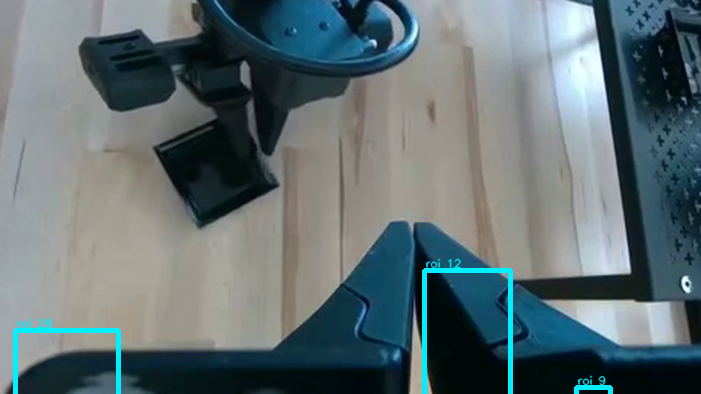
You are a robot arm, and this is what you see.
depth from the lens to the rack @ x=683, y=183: 11.6 inches
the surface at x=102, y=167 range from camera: 12.9 inches
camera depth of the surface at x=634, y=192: 11.1 inches
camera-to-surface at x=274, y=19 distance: 9.3 inches
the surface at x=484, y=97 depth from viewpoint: 17.4 inches
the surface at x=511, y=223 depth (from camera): 16.9 inches
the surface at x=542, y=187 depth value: 17.6 inches
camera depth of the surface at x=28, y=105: 12.6 inches
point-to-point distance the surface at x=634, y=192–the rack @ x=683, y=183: 1.7 inches
